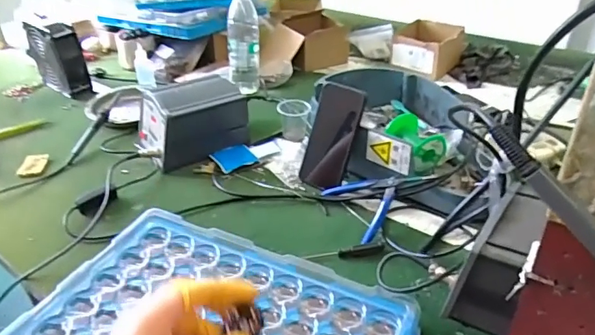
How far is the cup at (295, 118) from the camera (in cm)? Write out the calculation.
Edges: (294, 99), (294, 142)
Actual size across the line of sight ≈ 7.8 cm
Apparent size = 142 − 99 = 43 px
Focal length ≈ 480 px
Distance from the camera = focal length × actual size / apparent size = 480 × 7.8 / 43 = 87.1 cm
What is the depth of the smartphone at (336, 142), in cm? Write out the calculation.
Edges: (345, 85), (317, 188)
Actual size across the line of sight ≈ 16.4 cm
Apparent size = √((345 − 317)² + (188 − 85)²) = 107 px
Distance from the camera = focal length × actual size / apparent size = 480 × 16.4 / 107 = 73.6 cm
